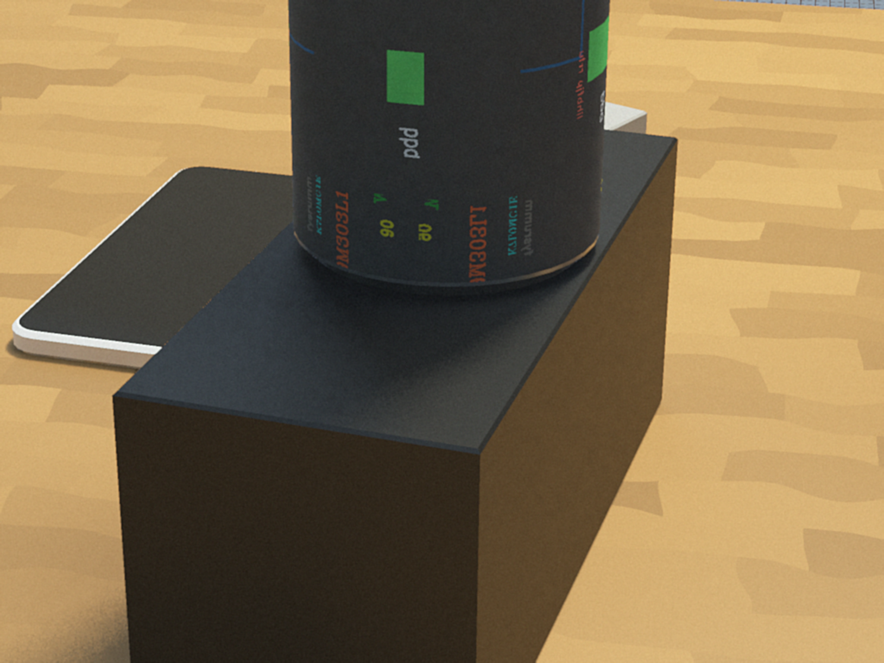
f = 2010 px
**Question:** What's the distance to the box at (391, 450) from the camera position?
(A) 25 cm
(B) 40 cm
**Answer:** (B) 40 cm

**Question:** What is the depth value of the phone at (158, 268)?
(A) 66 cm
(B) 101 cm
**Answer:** (A) 66 cm

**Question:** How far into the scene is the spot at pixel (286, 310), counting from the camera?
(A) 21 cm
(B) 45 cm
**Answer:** (B) 45 cm

